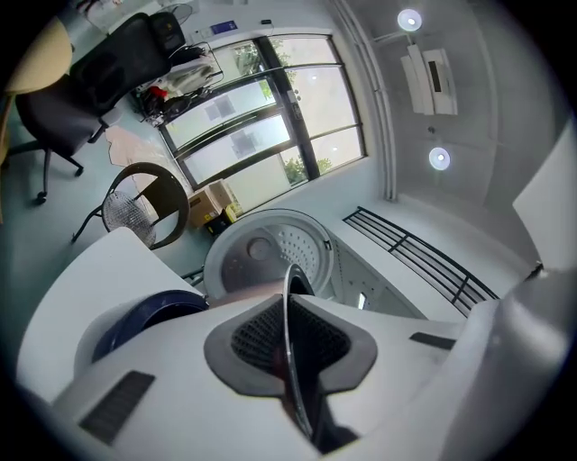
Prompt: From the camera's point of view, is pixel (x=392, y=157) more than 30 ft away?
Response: nope

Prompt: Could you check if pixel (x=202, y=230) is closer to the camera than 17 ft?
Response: yep

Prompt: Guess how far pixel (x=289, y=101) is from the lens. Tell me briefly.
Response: Estimated at 10.1 ft.

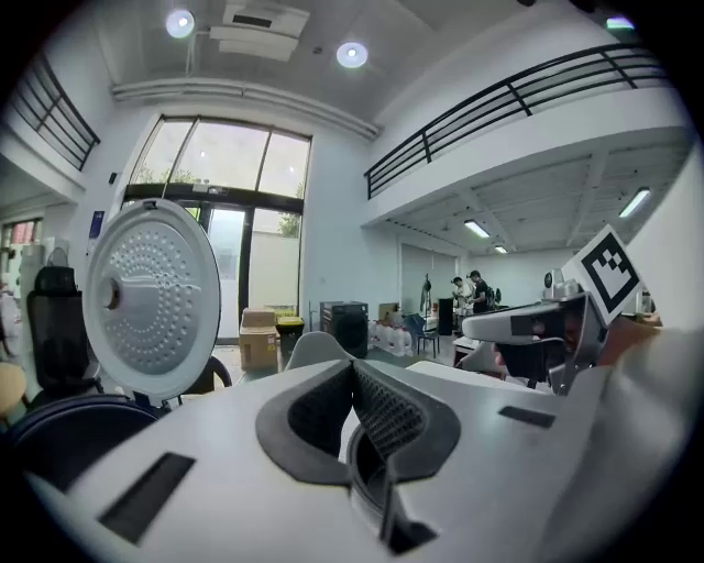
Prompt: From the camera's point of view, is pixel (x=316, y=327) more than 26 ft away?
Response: nope

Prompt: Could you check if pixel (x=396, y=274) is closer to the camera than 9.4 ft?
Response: nope

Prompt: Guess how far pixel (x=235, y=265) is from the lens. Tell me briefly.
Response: Estimated at 11.3 ft.

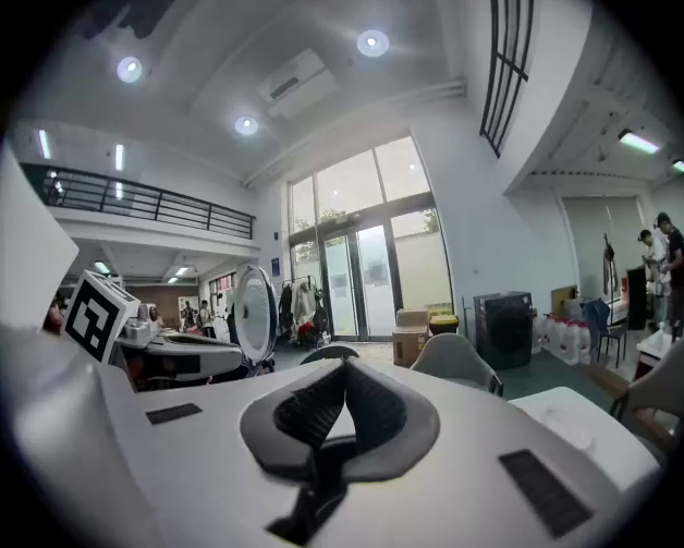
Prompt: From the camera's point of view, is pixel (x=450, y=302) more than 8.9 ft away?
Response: yep

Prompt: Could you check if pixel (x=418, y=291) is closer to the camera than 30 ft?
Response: yep

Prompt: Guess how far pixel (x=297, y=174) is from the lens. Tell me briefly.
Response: Estimated at 19.3 ft.

